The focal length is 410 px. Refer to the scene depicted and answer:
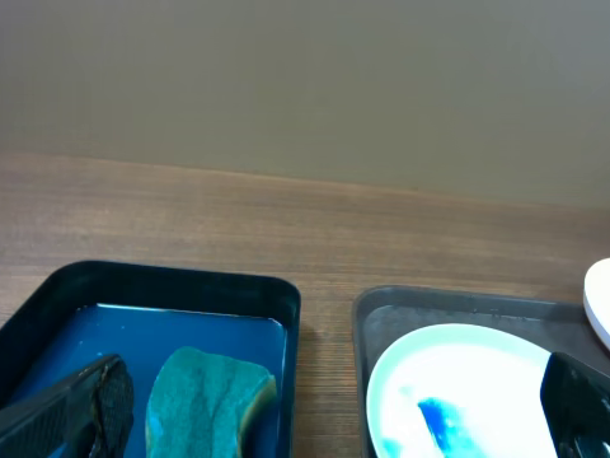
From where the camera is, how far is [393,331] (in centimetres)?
35.6

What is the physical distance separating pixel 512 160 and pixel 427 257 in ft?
0.840

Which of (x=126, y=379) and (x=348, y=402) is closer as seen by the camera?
(x=126, y=379)

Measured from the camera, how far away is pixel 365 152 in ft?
1.935

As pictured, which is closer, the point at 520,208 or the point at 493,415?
the point at 493,415

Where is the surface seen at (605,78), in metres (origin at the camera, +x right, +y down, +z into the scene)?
(0.416, -0.209, 0.535)

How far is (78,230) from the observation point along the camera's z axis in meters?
0.444

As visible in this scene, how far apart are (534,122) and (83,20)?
600mm

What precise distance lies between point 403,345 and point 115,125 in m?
0.474

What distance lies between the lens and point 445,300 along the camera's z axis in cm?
38.3

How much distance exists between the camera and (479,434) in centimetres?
27.2

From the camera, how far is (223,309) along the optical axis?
349 millimetres

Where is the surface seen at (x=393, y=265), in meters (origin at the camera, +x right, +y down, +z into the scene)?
(0.097, 0.040, 0.446)

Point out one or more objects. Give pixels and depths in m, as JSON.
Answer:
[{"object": "blue-smeared plate", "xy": [463, 375], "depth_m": 0.312}, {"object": "grey tray", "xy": [463, 305], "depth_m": 0.383}, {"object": "small blue-lined tray", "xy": [184, 279], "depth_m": 0.337}, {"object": "green sponge", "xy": [210, 396], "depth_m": 0.250}]

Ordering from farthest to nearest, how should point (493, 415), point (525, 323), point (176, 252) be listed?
point (176, 252)
point (525, 323)
point (493, 415)

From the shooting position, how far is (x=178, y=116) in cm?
56.3

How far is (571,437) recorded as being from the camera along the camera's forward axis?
80mm

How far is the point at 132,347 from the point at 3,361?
0.247 feet
